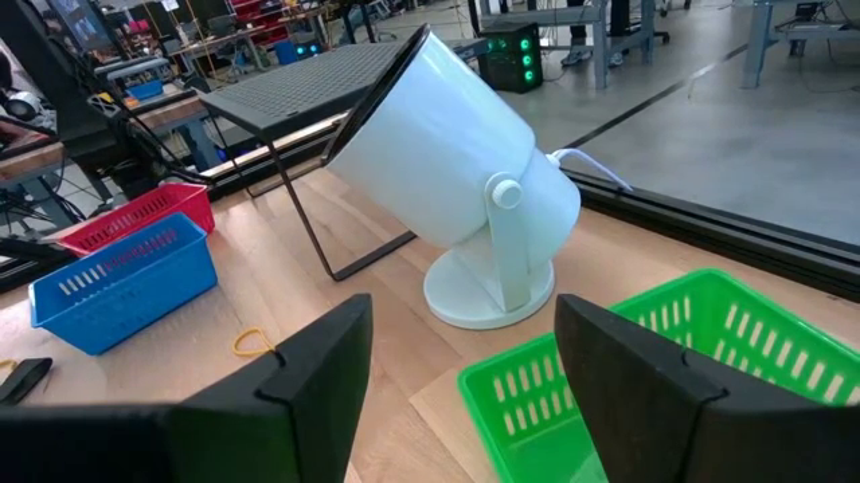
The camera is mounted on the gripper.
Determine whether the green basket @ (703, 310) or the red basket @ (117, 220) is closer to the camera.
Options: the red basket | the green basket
the green basket
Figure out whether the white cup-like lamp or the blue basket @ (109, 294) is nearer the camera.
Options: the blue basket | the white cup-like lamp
the white cup-like lamp
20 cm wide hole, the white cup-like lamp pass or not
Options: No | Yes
Yes
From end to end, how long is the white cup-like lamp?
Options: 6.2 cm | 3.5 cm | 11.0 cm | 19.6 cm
19.6 cm
